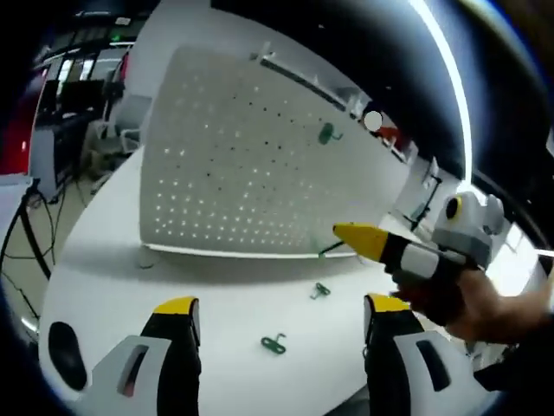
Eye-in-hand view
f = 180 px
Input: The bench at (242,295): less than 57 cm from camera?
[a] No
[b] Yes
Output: [b] Yes
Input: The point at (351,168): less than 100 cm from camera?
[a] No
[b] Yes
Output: [b] Yes
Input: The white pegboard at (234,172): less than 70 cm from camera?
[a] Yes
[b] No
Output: [a] Yes
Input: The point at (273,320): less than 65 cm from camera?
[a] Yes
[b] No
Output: [a] Yes
